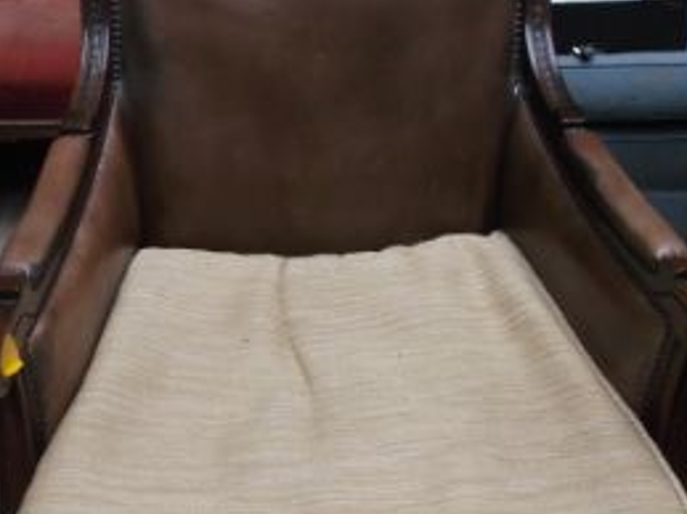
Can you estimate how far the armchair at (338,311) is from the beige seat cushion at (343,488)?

0.26 meters.

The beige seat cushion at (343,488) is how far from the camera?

1.24 meters.

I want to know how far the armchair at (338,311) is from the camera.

1.45 meters.

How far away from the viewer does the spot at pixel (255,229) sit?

1.56 meters.

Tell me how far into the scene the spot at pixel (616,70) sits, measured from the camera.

1.98 meters.

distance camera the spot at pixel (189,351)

1.39 meters.

